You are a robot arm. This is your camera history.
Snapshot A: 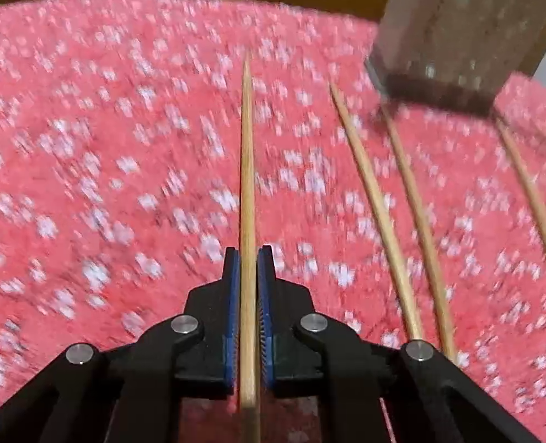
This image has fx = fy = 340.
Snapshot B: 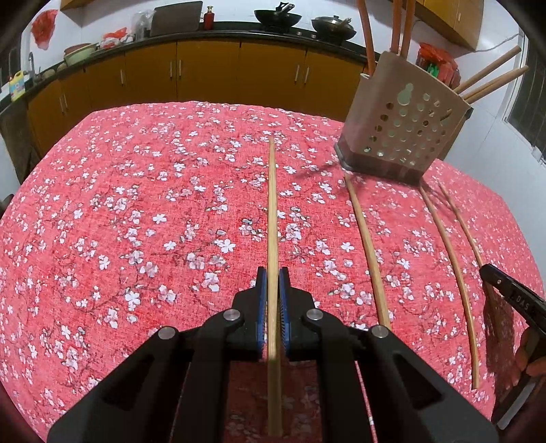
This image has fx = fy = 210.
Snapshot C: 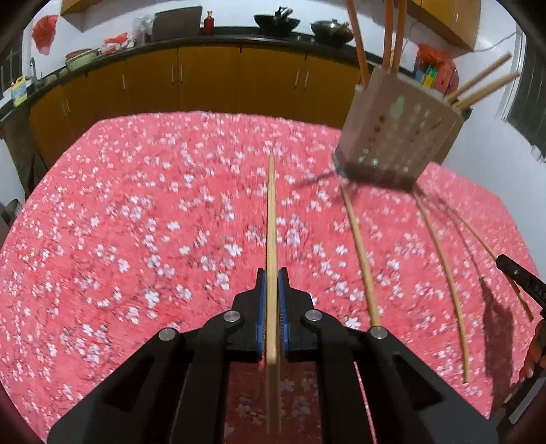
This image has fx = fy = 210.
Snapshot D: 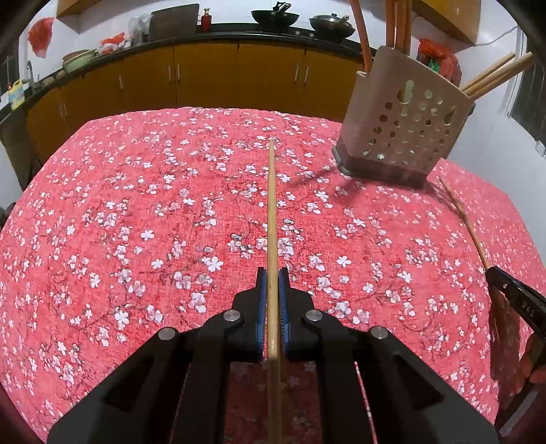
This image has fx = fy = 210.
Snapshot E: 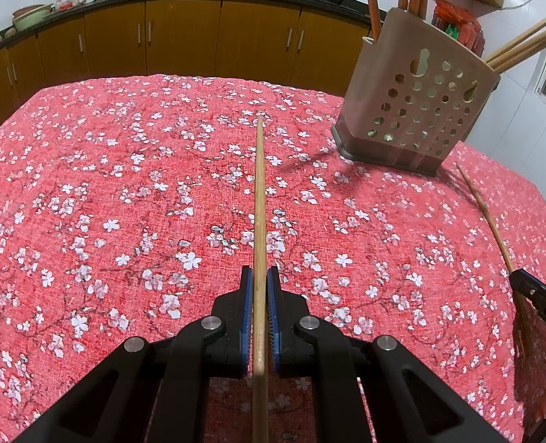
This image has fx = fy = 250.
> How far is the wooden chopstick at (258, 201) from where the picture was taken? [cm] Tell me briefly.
Maybe 14.9 cm.
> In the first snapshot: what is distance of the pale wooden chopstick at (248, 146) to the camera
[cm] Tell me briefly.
I'd estimate 16.9 cm.
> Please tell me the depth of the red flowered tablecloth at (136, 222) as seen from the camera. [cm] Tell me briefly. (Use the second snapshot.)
I'd estimate 13.9 cm.
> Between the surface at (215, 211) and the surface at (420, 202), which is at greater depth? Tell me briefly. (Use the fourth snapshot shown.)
The surface at (420, 202) sits farther back.
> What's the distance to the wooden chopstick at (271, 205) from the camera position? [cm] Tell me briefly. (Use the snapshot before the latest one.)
Maybe 15.3 cm.
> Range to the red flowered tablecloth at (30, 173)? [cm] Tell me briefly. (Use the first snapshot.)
Roughly 15.4 cm.
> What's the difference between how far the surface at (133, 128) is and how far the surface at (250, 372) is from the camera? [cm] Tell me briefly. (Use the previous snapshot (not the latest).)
That's about 14.4 cm.
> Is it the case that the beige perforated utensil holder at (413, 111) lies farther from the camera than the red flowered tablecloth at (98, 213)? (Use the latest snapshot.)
Yes.
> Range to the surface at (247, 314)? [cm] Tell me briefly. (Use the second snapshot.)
Somewhere near 7.6 cm.
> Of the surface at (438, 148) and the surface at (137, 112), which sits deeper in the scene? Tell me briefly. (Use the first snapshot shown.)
The surface at (438, 148) sits farther back.
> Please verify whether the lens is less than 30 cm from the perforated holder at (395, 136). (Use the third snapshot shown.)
Yes.
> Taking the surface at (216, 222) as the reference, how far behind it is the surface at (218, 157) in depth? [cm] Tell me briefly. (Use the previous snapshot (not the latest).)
Depth difference is 5.3 cm.
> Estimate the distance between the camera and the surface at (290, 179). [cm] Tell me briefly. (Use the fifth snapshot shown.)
Roughly 18.6 cm from the viewpoint.
